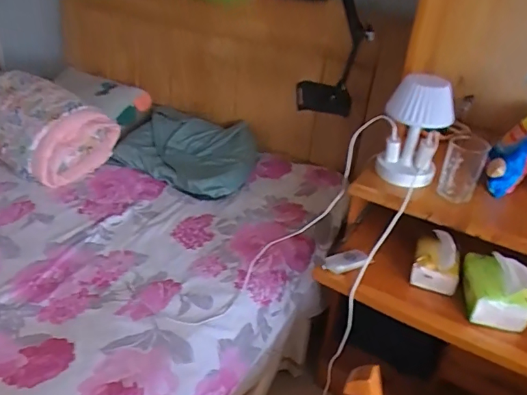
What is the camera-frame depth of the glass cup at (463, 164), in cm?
90.4
